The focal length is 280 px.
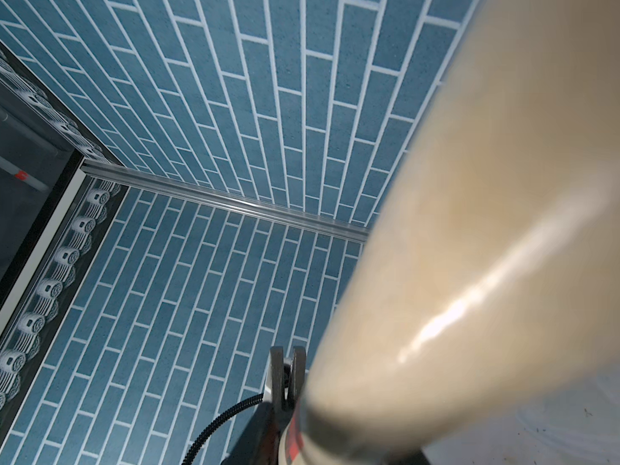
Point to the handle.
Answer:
(478, 247)

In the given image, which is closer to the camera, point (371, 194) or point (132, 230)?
point (371, 194)

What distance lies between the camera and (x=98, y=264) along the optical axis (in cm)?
74.9

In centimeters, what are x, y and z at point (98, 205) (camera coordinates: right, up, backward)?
(-58.4, 6.7, -80.6)

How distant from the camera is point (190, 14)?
14.27 inches

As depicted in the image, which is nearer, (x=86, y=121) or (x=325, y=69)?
(x=325, y=69)

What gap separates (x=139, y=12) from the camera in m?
0.38

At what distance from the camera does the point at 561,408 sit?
26.4 centimetres

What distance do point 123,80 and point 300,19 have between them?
1.134 ft

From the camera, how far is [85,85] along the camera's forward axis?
1.751 ft

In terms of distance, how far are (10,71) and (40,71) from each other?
76mm

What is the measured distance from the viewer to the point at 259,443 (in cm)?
7.4

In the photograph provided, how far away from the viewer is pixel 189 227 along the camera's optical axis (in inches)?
30.86

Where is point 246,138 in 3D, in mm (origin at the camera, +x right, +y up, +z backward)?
(-118, 164, -550)

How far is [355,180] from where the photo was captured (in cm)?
58.2

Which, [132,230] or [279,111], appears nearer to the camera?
[279,111]

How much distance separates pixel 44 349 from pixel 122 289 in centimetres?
20.2

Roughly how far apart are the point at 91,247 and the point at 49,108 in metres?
0.31
